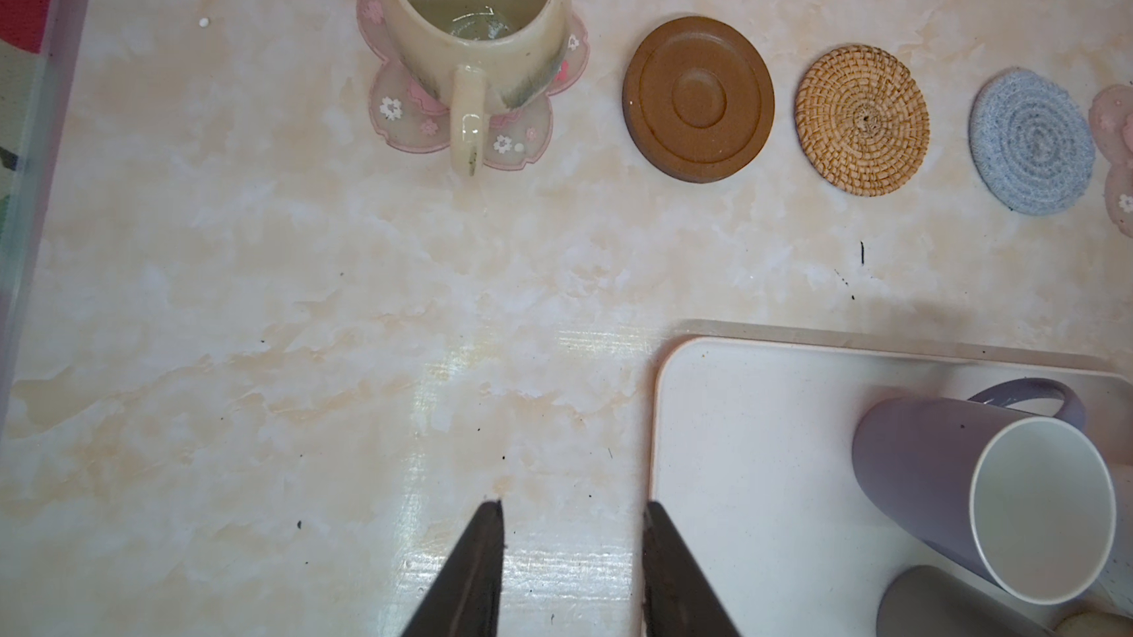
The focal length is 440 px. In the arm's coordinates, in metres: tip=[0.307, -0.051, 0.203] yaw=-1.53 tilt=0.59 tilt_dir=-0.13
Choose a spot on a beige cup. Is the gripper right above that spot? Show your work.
Beige cup: pixel (477, 0)
Going straight down, the gripper lands at: (532, 391)
Error right in the image ≈ -0.038 m
Error up in the image ≈ 0.230 m
Image right, in the arm's axes = (cos(yaw), sin(yaw)) = (cos(-1.53), sin(-1.53)) = (0.041, -0.999)
Image up, in the arm's axes = (-sin(yaw), cos(yaw)) = (0.999, 0.041)
Move = error right × image right + error up × image up = -0.038 × (0.041, -0.999) + 0.230 × (0.999, 0.041) = (0.228, 0.047) m
Goal = tip + move = (0.307, -0.051) + (0.228, 0.047) = (0.535, -0.004) m
Distance to move = √(0.228² + 0.047²) = 0.233 m
Lined up (within 0.02 m)? 0.233 ≥ 0.02, so no
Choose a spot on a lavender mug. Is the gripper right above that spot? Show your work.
Lavender mug: pixel (939, 479)
Going straight down, the gripper lands at: (532, 391)
Error right in the image ≈ 0.218 m
Error up in the image ≈ -0.039 m
Image right, in the arm's axes = (cos(yaw), sin(yaw)) = (cos(-1.53), sin(-1.53)) = (0.041, -0.999)
Image up, in the arm's axes = (-sin(yaw), cos(yaw)) = (0.999, 0.041)
Move = error right × image right + error up × image up = 0.218 × (0.041, -0.999) + (-0.039) × (0.999, 0.041) = (-0.030, -0.219) m
Goal = tip + move = (0.307, -0.051) + (-0.030, -0.219) = (0.277, -0.270) m
Distance to move = √((-0.030)² + (-0.219)²) = 0.221 m
Lined up (within 0.02 m)? 0.221 ≥ 0.02, so no
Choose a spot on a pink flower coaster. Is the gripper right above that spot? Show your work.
Pink flower coaster: pixel (406, 116)
Going straight down, the gripper lands at: (532, 391)
Error right in the image ≈ -0.084 m
Error up in the image ≈ 0.168 m
Image right, in the arm's axes = (cos(yaw), sin(yaw)) = (cos(-1.53), sin(-1.53)) = (0.041, -0.999)
Image up, in the arm's axes = (-sin(yaw), cos(yaw)) = (0.999, 0.041)
Move = error right × image right + error up × image up = -0.084 × (0.041, -0.999) + 0.168 × (0.999, 0.041) = (0.164, 0.091) m
Goal = tip + move = (0.307, -0.051) + (0.164, 0.091) = (0.471, 0.040) m
Distance to move = √(0.164² + 0.091²) = 0.188 m
Lined up (within 0.02 m)? 0.188 ≥ 0.02, so no
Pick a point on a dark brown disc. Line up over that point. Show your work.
Dark brown disc: pixel (697, 77)
Going straight down, the gripper lands at: (532, 391)
Error right in the image ≈ 0.114 m
Error up in the image ≈ 0.204 m
Image right, in the arm's axes = (cos(yaw), sin(yaw)) = (cos(-1.53), sin(-1.53)) = (0.041, -0.999)
Image up, in the arm's axes = (-sin(yaw), cos(yaw)) = (0.999, 0.041)
Move = error right × image right + error up × image up = 0.114 × (0.041, -0.999) + 0.204 × (0.999, 0.041) = (0.208, -0.106) m
Goal = tip + move = (0.307, -0.051) + (0.208, -0.106) = (0.515, -0.157) m
Distance to move = √(0.208² + (-0.106)²) = 0.233 m
Lined up to begin with (within 0.02 m)? 0.233 ≥ 0.02, so no
